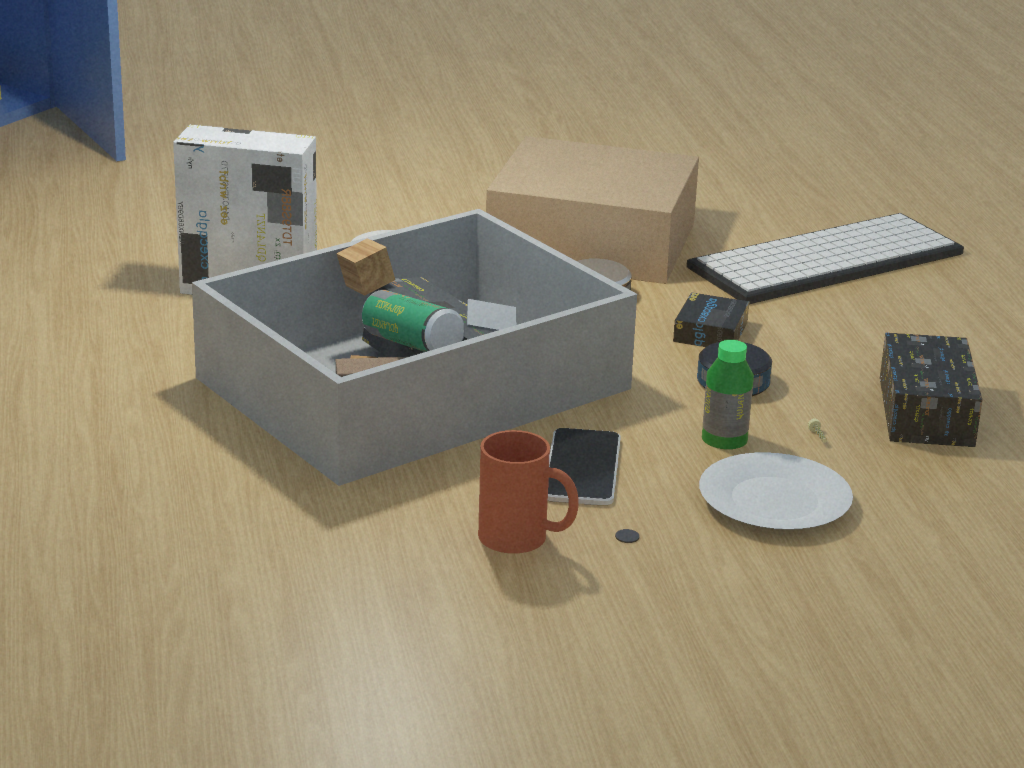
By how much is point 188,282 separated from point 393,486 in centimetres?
54.0

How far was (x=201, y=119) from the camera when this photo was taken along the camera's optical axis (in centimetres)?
316.6

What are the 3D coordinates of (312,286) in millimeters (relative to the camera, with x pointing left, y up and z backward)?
(232, 114, -2444)

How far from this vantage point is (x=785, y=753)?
1.807 meters

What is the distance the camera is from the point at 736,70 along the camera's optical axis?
11.331ft

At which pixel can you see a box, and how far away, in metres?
(242, 199), 2.533 metres

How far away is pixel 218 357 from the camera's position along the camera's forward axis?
2344 mm

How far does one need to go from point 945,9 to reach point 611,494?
1.930 meters

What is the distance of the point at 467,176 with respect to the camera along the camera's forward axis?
9.815 ft

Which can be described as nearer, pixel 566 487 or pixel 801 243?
pixel 566 487

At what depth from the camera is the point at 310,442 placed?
7.282 ft

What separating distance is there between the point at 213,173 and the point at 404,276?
10.29 inches

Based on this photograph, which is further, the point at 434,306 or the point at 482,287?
the point at 482,287

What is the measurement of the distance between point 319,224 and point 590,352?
610 millimetres

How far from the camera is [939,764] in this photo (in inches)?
70.89

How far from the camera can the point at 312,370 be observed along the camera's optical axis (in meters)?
2.176

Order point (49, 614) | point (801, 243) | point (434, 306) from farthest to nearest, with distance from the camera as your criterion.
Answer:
point (801, 243) → point (434, 306) → point (49, 614)

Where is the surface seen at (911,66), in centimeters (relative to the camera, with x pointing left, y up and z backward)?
(-66.7, 53.0, -350.1)
